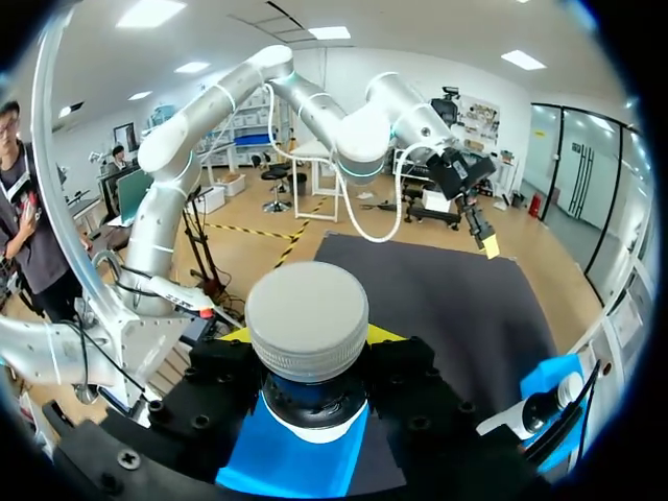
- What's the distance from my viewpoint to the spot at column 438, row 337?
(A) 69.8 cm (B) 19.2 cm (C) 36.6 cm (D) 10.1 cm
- (C)
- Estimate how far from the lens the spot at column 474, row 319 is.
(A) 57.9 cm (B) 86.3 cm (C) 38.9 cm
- (C)
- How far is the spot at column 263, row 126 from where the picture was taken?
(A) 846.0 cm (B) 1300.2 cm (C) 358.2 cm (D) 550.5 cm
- (C)
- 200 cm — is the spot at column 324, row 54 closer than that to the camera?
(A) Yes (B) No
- (B)
